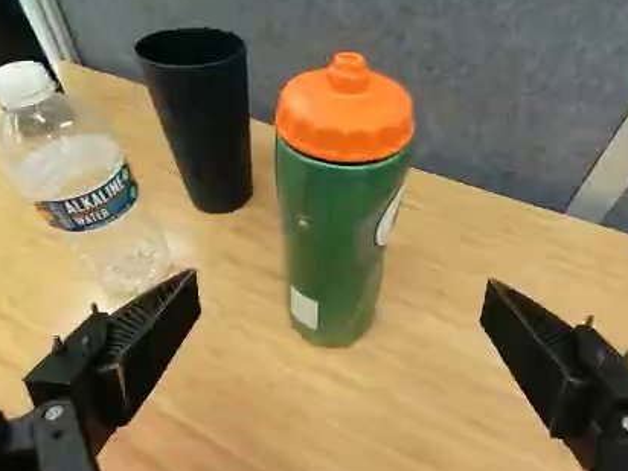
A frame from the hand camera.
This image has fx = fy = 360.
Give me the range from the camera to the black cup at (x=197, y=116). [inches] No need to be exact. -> 12 in
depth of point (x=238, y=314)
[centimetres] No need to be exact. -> 32 cm
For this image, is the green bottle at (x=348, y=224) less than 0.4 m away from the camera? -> yes
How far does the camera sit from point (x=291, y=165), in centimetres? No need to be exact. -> 18 cm
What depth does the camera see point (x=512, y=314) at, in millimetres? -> 150 mm
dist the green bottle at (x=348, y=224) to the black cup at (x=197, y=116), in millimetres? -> 187 mm
